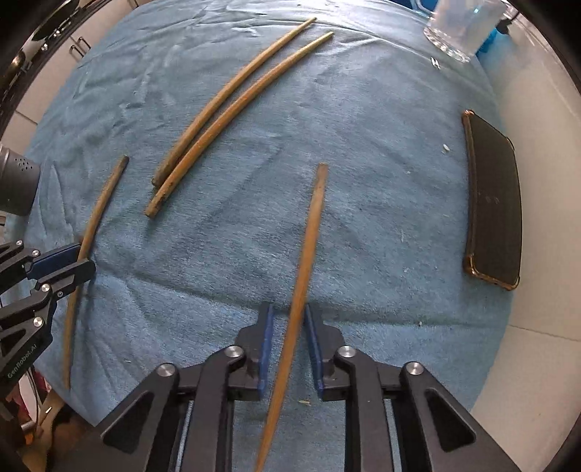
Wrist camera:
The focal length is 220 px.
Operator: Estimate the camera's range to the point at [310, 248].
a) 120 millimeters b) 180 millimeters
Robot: a
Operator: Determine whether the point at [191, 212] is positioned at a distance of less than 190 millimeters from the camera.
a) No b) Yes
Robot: b
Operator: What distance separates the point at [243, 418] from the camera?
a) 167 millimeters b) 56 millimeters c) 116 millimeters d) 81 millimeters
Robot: c
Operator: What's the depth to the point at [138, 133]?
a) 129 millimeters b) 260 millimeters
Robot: a
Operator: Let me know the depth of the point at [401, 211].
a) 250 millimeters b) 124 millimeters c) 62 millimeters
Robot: b
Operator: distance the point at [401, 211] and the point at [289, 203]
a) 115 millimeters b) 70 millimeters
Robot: b
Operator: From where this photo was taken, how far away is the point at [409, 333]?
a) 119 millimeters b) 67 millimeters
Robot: a
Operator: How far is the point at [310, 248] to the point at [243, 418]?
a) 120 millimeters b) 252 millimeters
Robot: a
